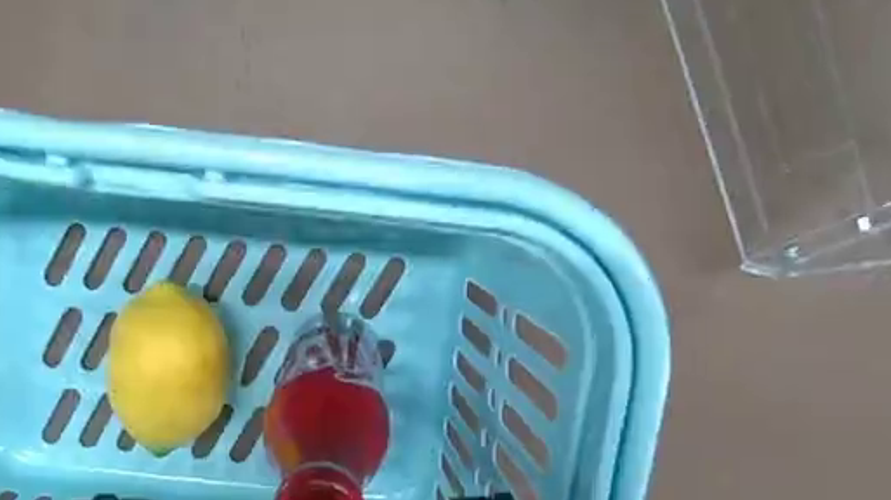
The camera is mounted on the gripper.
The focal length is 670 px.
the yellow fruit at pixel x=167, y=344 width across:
57mm
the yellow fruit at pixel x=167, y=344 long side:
83mm
